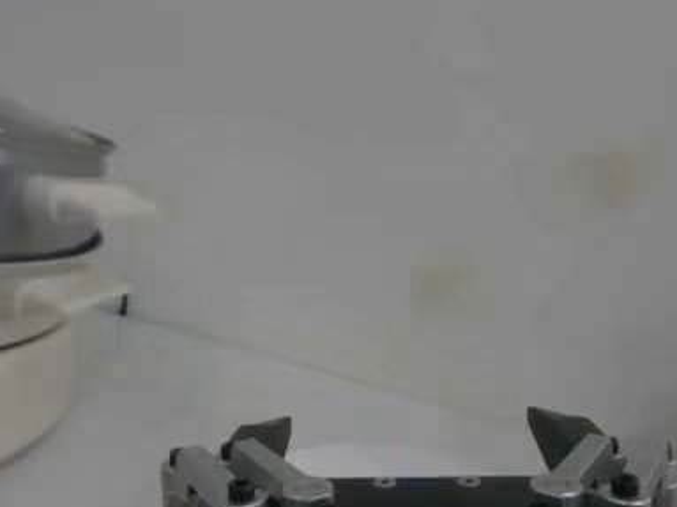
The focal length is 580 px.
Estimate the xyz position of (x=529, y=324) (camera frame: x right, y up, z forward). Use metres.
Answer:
(0.234, -0.086, 0.692)

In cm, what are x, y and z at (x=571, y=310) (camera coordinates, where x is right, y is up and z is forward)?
(28.4, -6.9, 68.3)

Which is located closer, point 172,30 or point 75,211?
point 75,211

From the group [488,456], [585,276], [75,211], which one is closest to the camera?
[75,211]

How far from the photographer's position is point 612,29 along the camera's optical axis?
25.62 inches

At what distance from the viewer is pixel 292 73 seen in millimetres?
703

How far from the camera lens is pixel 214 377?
621mm

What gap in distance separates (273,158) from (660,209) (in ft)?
1.52

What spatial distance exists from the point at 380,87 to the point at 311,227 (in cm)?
18.3

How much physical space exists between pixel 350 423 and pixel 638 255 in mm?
395

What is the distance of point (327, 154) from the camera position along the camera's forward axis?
70.7 cm

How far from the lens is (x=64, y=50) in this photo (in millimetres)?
730

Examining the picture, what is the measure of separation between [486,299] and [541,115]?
0.736 ft

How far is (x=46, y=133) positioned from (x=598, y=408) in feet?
2.13

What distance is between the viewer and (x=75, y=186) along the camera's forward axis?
36.8cm

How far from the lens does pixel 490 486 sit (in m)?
0.16

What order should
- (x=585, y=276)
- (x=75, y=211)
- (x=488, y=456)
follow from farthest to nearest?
(x=585, y=276) → (x=488, y=456) → (x=75, y=211)

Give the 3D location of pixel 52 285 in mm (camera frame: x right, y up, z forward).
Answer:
(-176, -20, 374)

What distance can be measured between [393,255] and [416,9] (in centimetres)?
28.3

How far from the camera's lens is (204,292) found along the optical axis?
741mm

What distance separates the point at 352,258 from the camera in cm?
71.3

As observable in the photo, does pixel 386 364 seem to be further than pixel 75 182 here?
Yes

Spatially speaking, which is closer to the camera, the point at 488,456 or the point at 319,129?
the point at 488,456
